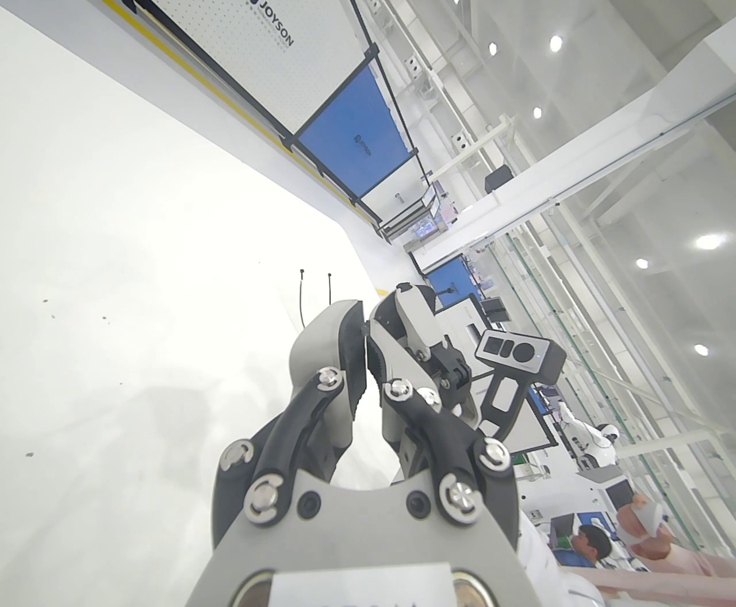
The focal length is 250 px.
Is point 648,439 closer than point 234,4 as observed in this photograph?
No

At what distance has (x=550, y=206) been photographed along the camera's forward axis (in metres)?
2.720

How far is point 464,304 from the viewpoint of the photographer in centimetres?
110.1

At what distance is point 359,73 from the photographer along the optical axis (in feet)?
5.040

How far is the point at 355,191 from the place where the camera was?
88.59 inches

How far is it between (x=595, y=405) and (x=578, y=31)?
4.516m

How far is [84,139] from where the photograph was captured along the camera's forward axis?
0.724 ft

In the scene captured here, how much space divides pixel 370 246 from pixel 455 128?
9.492 feet

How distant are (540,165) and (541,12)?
5.496 ft

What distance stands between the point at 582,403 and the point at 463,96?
16.045 feet

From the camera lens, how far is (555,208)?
3459 millimetres

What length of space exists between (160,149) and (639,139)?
347.4cm

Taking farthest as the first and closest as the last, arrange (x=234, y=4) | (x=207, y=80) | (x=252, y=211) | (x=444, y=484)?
(x=207, y=80) → (x=234, y=4) → (x=252, y=211) → (x=444, y=484)

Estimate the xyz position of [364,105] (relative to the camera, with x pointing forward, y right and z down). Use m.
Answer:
(1.690, 0.026, -1.343)

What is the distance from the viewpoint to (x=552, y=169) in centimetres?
257.8

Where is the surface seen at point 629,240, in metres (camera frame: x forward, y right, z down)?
(3.203, 3.366, -0.857)

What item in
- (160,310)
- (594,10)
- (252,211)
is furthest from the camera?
(594,10)

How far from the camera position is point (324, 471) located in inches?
3.27

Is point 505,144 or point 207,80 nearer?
point 207,80

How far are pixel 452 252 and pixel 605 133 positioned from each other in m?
1.645

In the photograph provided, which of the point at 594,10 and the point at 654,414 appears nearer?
the point at 594,10

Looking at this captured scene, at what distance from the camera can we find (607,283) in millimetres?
3461

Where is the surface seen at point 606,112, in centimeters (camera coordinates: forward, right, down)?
(265.7, 255.0, -203.9)
